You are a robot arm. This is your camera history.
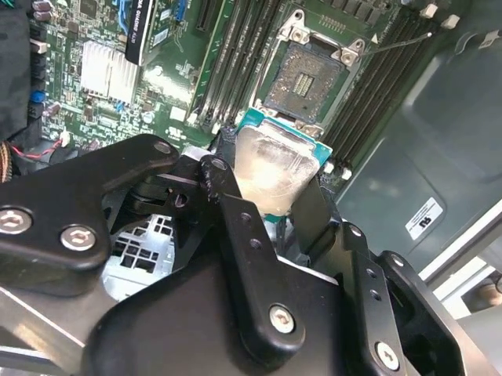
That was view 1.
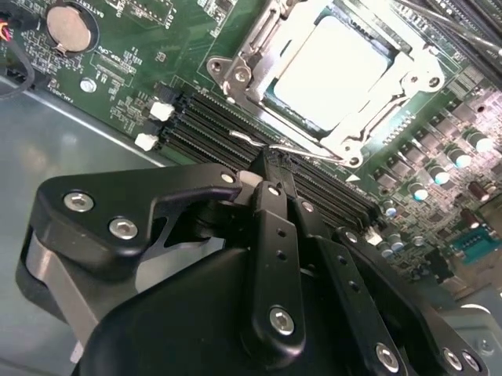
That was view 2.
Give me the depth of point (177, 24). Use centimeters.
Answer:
14.5 cm
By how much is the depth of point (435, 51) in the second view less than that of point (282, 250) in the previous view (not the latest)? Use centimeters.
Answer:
25.6 cm
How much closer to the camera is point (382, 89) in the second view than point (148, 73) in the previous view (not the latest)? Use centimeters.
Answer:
11.7 cm
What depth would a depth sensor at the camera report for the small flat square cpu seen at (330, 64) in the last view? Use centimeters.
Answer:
14.4 cm
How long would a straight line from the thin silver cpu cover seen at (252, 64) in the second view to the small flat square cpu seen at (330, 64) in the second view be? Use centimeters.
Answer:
3.6 cm
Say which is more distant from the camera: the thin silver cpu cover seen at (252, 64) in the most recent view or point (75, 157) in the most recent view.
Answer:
Point (75, 157) in the most recent view
